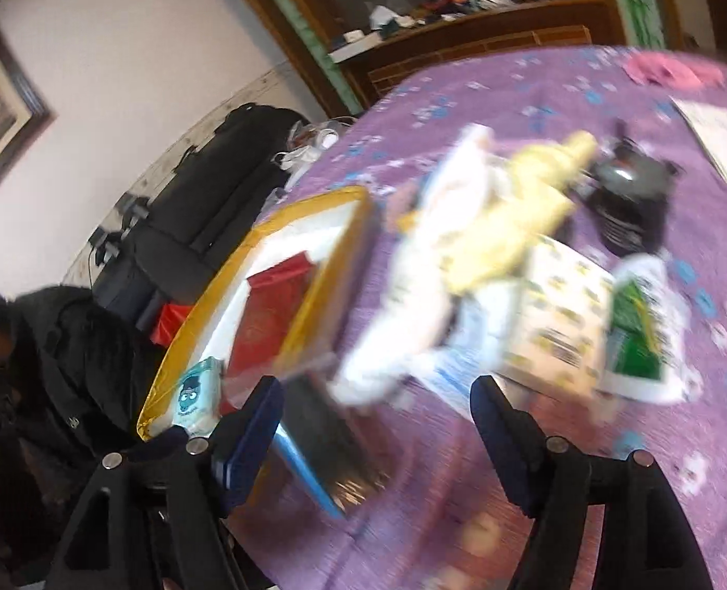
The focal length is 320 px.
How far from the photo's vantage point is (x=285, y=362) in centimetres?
19.3

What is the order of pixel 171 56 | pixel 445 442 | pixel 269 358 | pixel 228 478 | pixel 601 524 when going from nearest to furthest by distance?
pixel 228 478 → pixel 601 524 → pixel 445 442 → pixel 269 358 → pixel 171 56

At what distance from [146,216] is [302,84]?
1200mm

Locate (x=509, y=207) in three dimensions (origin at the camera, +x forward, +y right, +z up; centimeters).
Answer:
(16.9, 8.5, 5.2)

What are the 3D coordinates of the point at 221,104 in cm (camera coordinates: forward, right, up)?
(132.2, -74.1, 97.5)

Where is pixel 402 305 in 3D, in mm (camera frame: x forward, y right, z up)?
(181, 22, -6)

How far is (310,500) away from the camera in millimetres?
171

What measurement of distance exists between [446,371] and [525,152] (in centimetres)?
16.9

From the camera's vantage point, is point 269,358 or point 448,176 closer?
point 448,176

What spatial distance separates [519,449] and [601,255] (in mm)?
175

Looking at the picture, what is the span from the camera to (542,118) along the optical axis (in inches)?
11.96

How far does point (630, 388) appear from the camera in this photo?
11.5 centimetres

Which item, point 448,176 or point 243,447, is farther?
point 448,176

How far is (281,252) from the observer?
1.234 feet

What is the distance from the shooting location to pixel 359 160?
44.6cm

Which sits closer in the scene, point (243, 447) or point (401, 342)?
point (243, 447)

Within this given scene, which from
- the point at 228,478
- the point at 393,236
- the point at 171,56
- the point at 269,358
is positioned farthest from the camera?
the point at 171,56

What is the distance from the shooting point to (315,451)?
15.0 cm

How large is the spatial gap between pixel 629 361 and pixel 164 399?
39.3 cm

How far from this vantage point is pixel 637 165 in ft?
0.448

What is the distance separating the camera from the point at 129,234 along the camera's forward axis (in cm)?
99.7

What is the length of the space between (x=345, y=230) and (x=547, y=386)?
0.193 meters

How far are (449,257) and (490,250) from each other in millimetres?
24
